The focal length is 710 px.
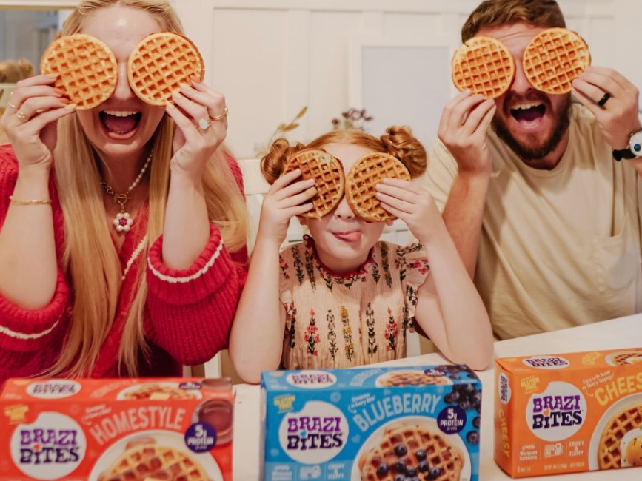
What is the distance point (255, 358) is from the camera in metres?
1.32

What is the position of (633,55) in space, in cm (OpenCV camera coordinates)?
(148, -87, 338)

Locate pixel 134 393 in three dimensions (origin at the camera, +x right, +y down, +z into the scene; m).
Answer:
(-0.22, 0.18, 0.82)

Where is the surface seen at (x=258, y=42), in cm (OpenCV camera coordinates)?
(-26, -81, 291)

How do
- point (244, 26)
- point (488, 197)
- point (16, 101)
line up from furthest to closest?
point (244, 26)
point (488, 197)
point (16, 101)

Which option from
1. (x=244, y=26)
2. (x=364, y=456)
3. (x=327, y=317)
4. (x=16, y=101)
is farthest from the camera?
(x=244, y=26)

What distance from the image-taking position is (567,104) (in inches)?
75.2

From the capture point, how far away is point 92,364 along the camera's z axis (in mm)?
1412

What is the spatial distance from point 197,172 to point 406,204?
1.29ft

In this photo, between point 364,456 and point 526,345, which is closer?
point 364,456

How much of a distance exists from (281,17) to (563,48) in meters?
1.54

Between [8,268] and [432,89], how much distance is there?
2.20 meters

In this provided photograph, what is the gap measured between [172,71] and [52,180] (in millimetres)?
352

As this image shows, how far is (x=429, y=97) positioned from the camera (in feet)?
10.0

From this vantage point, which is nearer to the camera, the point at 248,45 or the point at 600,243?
the point at 600,243

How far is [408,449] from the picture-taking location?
89cm

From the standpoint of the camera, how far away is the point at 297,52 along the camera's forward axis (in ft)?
9.69

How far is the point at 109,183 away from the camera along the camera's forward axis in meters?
1.49

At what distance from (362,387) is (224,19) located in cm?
229

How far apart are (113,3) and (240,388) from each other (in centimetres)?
77

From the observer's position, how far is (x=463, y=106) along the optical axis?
1.63 m

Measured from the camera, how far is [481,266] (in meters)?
1.96

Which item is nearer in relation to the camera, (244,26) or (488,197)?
(488,197)
